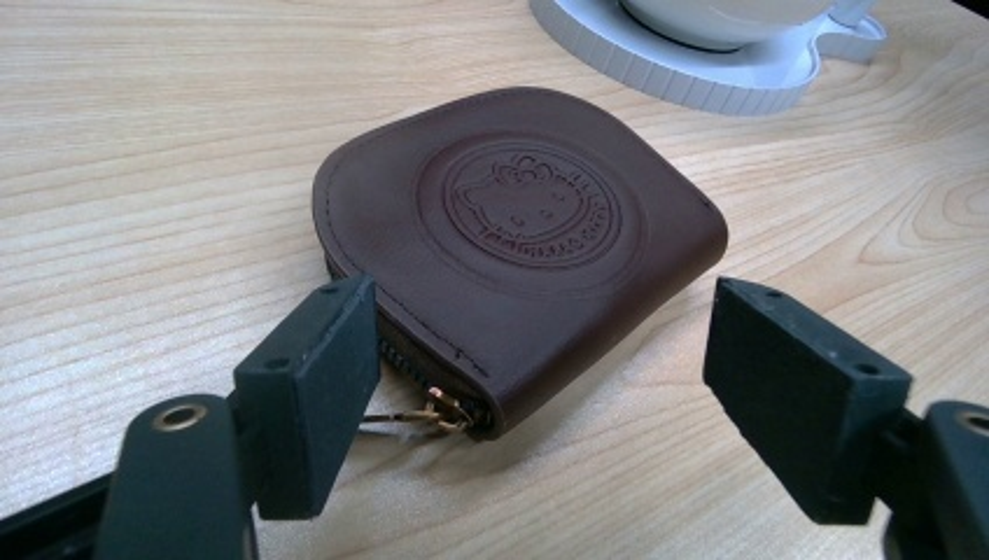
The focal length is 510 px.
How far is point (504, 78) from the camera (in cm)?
22.8
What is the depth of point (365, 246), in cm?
11.9
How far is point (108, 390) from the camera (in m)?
0.110
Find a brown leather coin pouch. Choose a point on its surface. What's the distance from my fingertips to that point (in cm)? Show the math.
Where the fingertips would meet: at (537, 314), depth ~ 11.4 cm
Brown leather coin pouch: at (525, 229), depth ~ 13.3 cm
Forward = object depth - fingertip depth = 13.3 - 11.4 = 1.9 cm
Right of the fingertips ~ -0.1 cm
Down from the fingertips ~ -2.1 cm
Distance = sqrt(forward**2 + right**2 + down**2) = sqrt(1.9**2 + (-0.1)**2 + (-2.1)**2) = 2.8 cm
